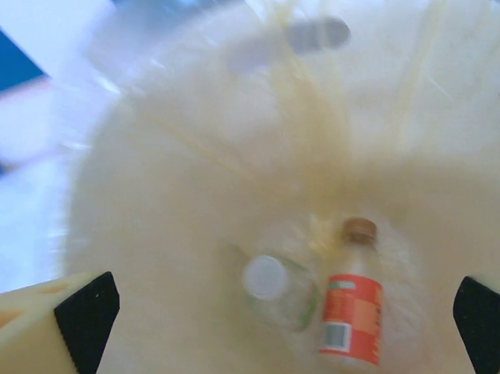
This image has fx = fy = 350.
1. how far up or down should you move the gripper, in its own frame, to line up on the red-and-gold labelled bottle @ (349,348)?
down: 218mm
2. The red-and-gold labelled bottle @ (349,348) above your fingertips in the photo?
no
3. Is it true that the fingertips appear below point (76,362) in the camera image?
no
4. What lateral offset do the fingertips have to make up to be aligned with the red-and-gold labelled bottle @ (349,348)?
right: 60mm
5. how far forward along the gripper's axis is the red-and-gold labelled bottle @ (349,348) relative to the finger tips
137mm
